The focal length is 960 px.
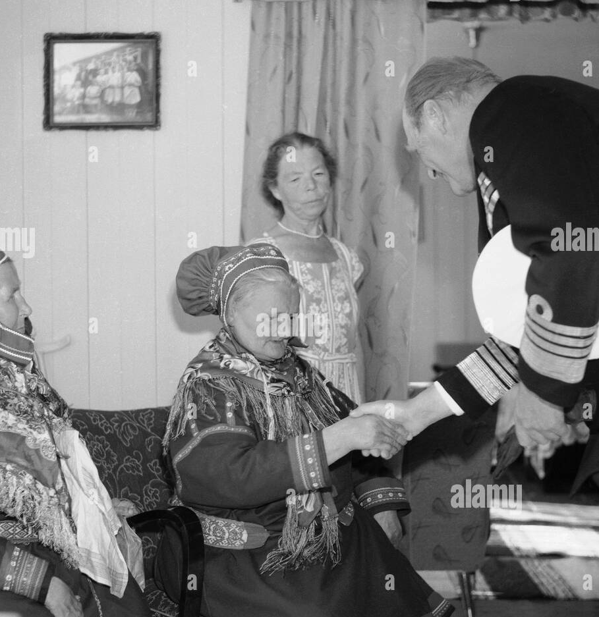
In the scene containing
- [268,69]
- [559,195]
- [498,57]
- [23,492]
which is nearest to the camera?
[559,195]

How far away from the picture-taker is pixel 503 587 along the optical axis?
4100 mm

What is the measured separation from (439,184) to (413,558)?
16.3 ft

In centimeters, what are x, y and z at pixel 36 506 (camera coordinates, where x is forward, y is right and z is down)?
(196, -54, 41)

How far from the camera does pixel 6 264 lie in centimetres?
218

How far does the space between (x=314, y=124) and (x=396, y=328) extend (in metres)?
0.90

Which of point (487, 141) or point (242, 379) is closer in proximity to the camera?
point (487, 141)

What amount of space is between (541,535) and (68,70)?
10.7ft

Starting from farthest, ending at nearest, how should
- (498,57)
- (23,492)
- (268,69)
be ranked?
(498,57), (268,69), (23,492)

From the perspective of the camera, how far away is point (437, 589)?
13.9ft

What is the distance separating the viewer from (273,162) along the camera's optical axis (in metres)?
3.46

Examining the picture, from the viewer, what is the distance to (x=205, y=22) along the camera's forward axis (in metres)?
3.98

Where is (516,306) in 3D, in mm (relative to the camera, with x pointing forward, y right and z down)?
(1626, 368, -3)

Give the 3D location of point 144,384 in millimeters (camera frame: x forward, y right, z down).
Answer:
(3992, -649, 321)

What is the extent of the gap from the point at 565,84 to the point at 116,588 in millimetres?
1352

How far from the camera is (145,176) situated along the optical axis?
4000 mm

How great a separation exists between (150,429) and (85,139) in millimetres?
1638

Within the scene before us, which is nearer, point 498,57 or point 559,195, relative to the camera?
point 559,195

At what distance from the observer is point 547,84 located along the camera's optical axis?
156 cm

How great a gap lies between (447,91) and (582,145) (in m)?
0.31

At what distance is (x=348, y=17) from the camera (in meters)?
3.89

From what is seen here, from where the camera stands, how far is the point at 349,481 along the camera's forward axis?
2324 mm

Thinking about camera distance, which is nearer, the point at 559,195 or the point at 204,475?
the point at 559,195
